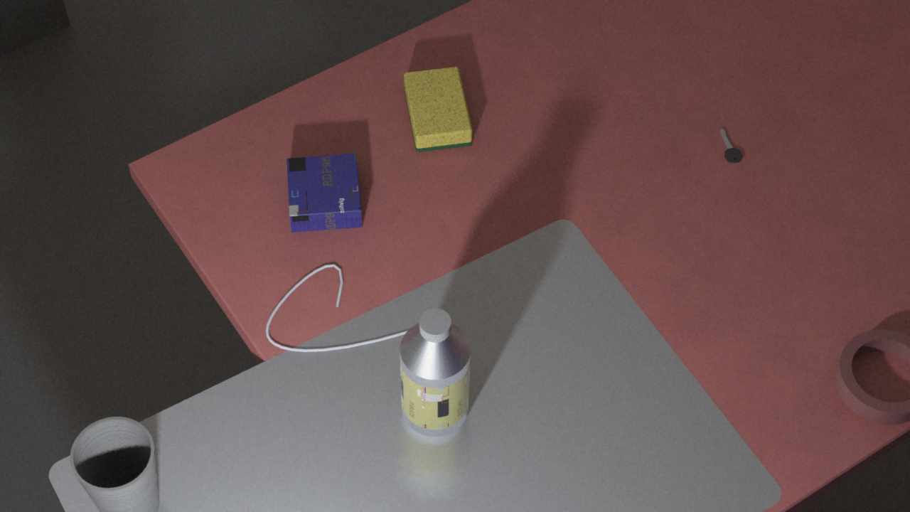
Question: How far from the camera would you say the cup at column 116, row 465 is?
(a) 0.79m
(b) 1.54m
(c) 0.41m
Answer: b

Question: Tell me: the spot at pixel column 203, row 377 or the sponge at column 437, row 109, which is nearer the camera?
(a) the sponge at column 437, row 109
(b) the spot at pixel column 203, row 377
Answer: a

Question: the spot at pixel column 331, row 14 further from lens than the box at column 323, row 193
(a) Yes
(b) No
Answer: a

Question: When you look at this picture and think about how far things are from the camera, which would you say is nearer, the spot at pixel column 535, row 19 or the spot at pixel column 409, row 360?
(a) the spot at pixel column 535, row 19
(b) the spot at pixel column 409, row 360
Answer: b

